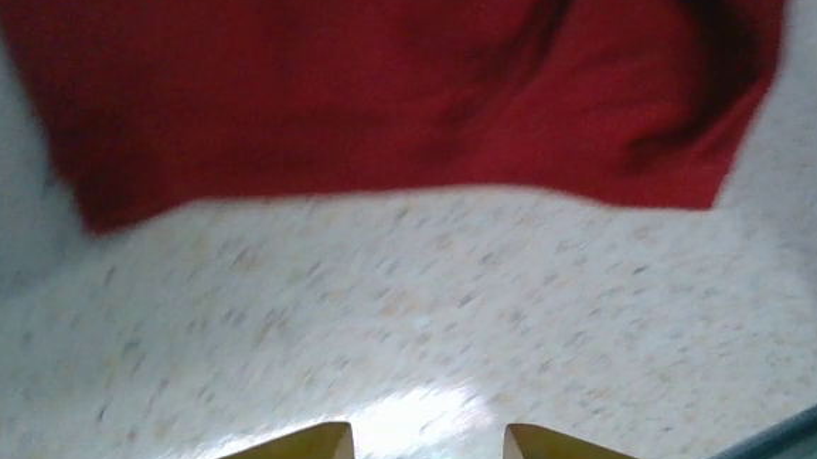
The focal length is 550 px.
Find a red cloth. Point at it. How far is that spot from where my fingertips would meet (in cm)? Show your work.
Where the fingertips would meet: pixel (426, 453), depth: about 9.3 cm
Red cloth: pixel (207, 54), depth: about 15.1 cm
Forward = object depth - fingertip depth = 15.1 - 9.3 = 5.8 cm
Right of the fingertips: about -6.0 cm
Down from the fingertips: about -8.9 cm
Total distance = sqrt(forward^2 + right^2 + down^2) = sqrt(5.8^2 + (-6.0)^2 + (-8.9)^2) = 12.2 cm
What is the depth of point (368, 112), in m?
0.172
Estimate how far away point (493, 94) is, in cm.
19.1
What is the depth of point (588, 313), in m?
0.223
